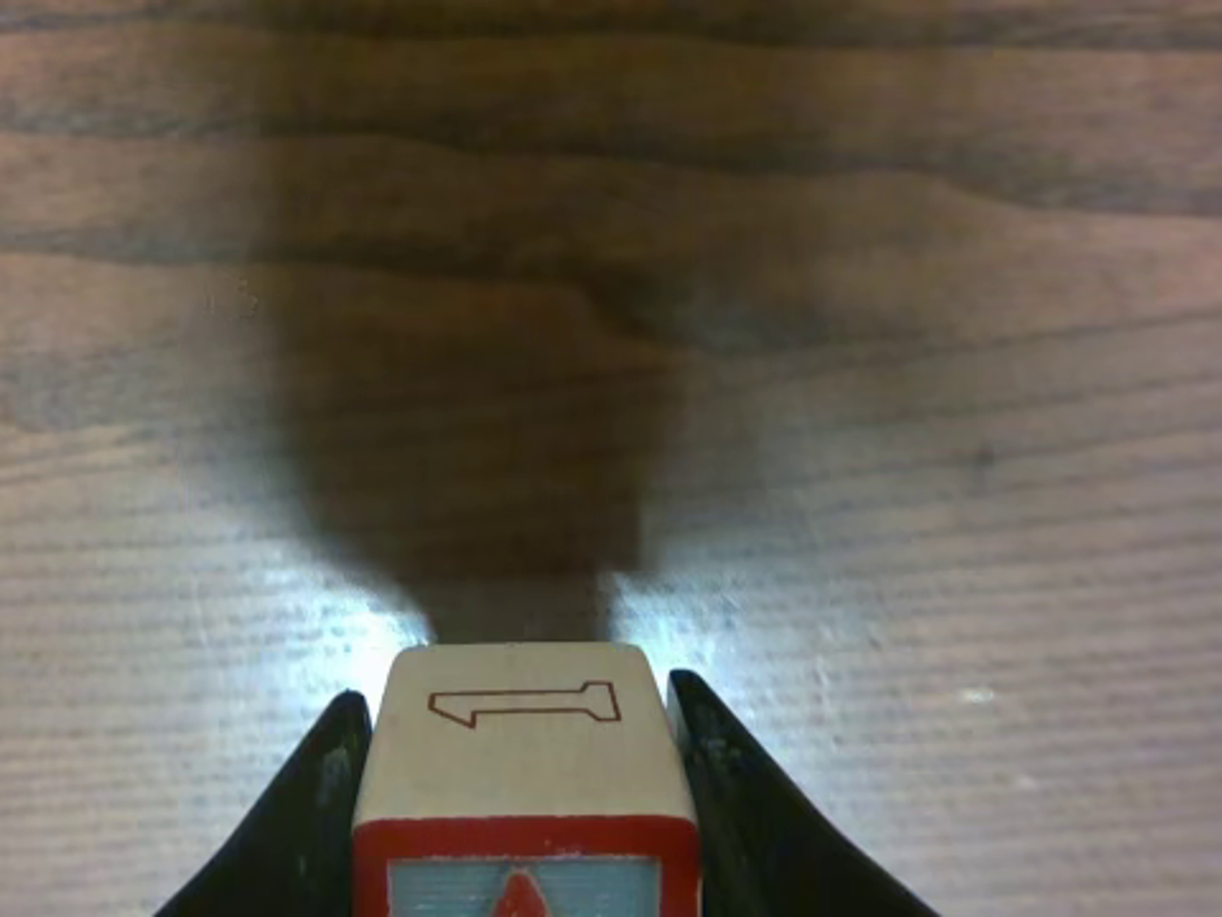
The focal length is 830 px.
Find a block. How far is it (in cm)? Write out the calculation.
Pixel: (523, 818)
Opposite edges: (362, 780), (686, 780)
Size in pixels = 686 - 362 = 324 px
True size ≈ 3.0 cm
Distance from the camera = focal length * true size / size in pixels = 830 * 3.0 / 324 = 7.7 cm
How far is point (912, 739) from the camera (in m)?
0.119
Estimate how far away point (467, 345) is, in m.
0.104
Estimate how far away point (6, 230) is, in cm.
10.1
